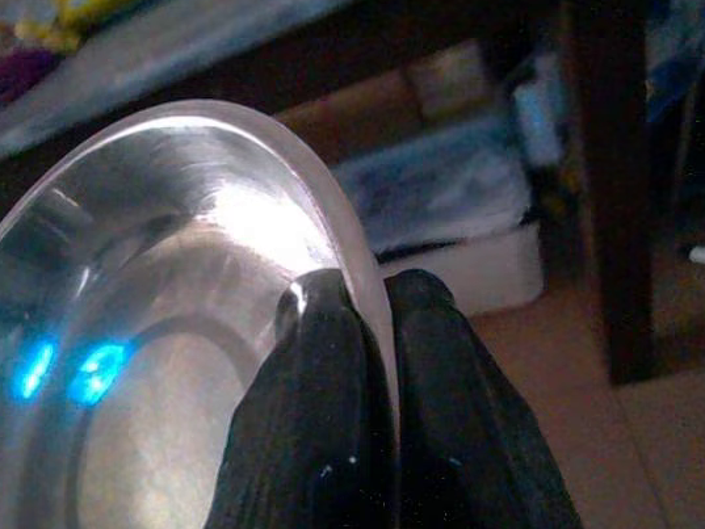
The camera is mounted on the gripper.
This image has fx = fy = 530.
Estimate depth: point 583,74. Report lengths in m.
0.453 m
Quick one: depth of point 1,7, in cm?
99.2 cm
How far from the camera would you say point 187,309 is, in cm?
15.0 cm
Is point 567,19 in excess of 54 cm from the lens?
No
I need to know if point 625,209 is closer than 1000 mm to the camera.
Yes
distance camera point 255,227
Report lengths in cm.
13.5 cm
